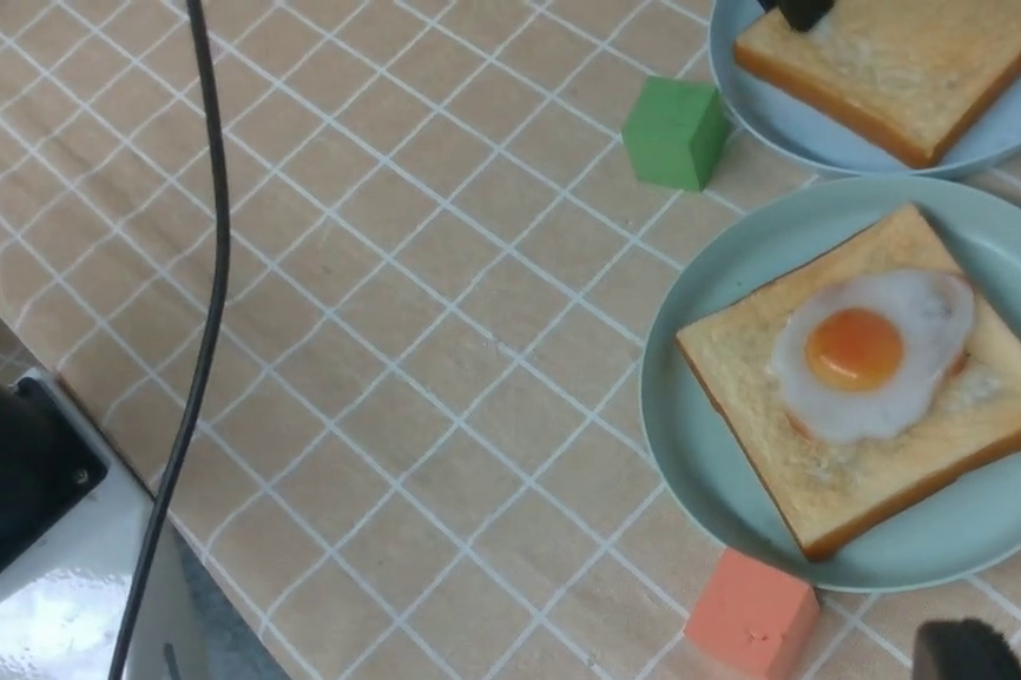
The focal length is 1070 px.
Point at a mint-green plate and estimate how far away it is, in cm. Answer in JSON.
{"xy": [976, 522], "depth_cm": 40.6}
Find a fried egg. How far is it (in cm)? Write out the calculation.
Pixel: (871, 340)
Edges: (775, 375), (965, 341)
Span in pixels = sqrt((965 - 775)^2 + (375 - 341)^2) = 193 px
Real span: about 7.4 cm
Depth = focal length * real span / span in pixels = 1070 * 7.4 / 193 = 41.0 cm
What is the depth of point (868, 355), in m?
0.421
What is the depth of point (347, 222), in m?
0.546
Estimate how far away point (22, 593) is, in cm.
50.0
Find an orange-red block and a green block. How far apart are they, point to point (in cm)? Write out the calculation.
Orange-red block: pixel (756, 611), depth: about 37.9 cm
Green block: pixel (677, 127), depth: about 48.0 cm
Difference across the image: about 20.3 cm
Depth difference = 48.0 - 37.9 = 10.1 cm
Distance = sqrt(difference across the image^2 + depth difference^2) = sqrt(20.3^2 + 10.1^2) = 22.7 cm
